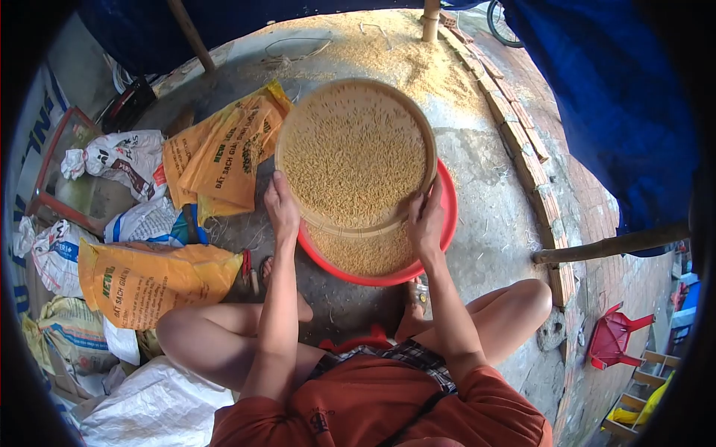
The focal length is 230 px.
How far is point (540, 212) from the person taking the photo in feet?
2.37

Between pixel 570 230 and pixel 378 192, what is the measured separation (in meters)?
1.08

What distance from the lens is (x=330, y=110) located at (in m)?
0.35

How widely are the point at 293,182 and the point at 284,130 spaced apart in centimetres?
9.1

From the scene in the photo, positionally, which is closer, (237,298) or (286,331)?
(286,331)

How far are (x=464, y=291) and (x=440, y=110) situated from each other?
0.75 meters

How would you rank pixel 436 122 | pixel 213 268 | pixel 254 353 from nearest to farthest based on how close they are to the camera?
pixel 254 353 < pixel 213 268 < pixel 436 122

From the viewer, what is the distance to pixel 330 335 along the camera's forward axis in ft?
2.09

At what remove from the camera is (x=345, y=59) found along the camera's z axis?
3.063ft

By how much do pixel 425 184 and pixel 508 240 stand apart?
600 millimetres

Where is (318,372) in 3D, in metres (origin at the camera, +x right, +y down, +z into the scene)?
(-0.071, 0.288, 0.369)

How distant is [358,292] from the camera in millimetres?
678

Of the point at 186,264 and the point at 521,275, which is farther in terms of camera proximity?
the point at 521,275

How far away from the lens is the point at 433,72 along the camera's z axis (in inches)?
35.12

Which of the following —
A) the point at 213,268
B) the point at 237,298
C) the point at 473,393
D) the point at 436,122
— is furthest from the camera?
the point at 436,122

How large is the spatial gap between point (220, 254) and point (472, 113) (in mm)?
1173

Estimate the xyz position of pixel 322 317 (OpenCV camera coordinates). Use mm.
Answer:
(-102, 288, 649)

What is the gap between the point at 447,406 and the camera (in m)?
0.20

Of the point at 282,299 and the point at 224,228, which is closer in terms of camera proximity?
the point at 282,299

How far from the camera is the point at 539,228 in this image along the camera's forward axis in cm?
73.0

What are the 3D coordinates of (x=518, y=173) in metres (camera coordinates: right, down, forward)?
(0.713, -0.214, 0.802)

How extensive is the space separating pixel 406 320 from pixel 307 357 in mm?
302

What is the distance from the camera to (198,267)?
0.51 metres
